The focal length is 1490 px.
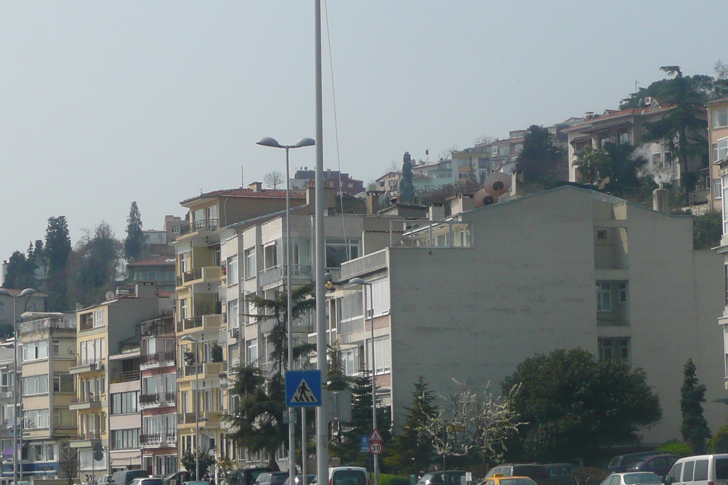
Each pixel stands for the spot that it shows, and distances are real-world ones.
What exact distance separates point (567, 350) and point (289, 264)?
18.1 metres

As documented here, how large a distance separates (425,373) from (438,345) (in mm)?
1683

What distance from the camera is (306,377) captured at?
88.4 feet

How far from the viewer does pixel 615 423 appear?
239 feet

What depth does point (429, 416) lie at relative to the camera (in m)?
73.9

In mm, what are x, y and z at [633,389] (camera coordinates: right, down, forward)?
(13296, 7291, 73839)

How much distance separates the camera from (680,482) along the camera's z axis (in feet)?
144

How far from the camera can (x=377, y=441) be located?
68.8 metres

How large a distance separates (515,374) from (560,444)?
5316mm

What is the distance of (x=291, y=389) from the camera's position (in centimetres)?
2738

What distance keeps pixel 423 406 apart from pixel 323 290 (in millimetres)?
46242

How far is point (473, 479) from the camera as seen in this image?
68.2 meters

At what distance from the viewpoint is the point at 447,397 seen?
77.7 meters

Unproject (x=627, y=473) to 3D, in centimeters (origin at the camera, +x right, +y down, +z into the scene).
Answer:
(875, 770, 4958)

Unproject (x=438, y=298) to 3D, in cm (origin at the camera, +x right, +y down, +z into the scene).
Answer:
(396, 298, 7947)

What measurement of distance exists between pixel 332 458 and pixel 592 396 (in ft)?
46.3

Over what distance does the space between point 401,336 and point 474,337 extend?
422 centimetres

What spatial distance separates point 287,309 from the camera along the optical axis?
2617 inches
